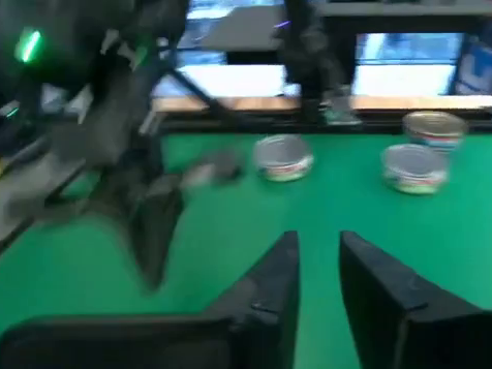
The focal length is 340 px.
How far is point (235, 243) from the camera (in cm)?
40.3
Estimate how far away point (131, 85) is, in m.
0.25
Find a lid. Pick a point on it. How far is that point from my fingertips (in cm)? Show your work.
Where the fingertips would meet: at (321, 244), depth: about 10.9 cm
Lid: at (436, 123), depth: about 53.8 cm
Forward = object depth - fingertip depth = 53.8 - 10.9 = 42.9 cm
Right of the fingertips: about 22.8 cm
Down from the fingertips: about -12.1 cm
Straight-line distance = sqrt(forward^2 + right^2 + down^2) = sqrt(42.9^2 + 22.8^2 + (-12.1)^2) = 50.1 cm
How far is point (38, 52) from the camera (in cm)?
20.6
